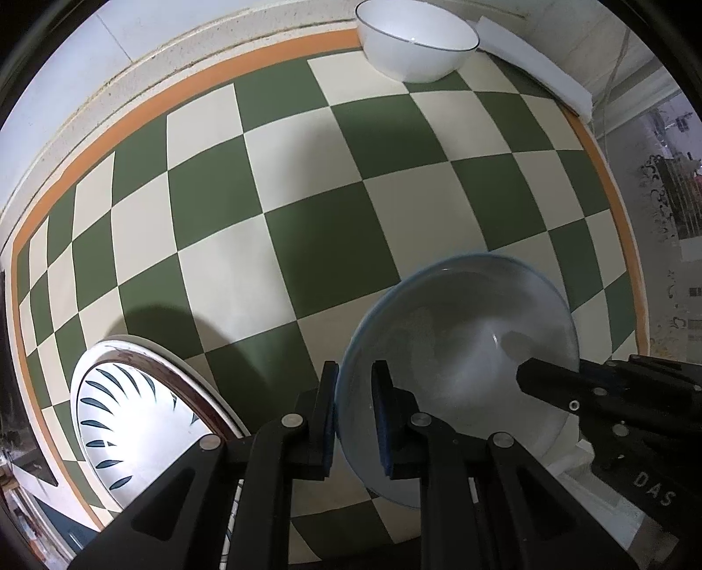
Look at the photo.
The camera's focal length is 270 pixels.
For the log: distance between the blue-rimmed bowl near x=461, y=350 and point x=394, y=432 in cm?
Answer:
8.3
In terms of depth, which comes first from the camera: point x=353, y=509 or the blue-rimmed bowl near x=461, y=350?
Answer:
blue-rimmed bowl near x=461, y=350
How far back from the lens is point x=218, y=187 in cm?
Answer:
17.7
Can you see whether point x=449, y=128 or point x=394, y=432 is farther from the camera?
Answer:
point x=449, y=128
How far is point x=215, y=420 from point x=449, y=128 in cm?
Answer:
28.1
Which has the larger depth value, point x=558, y=230 or point x=215, y=420?
Answer:
point x=558, y=230
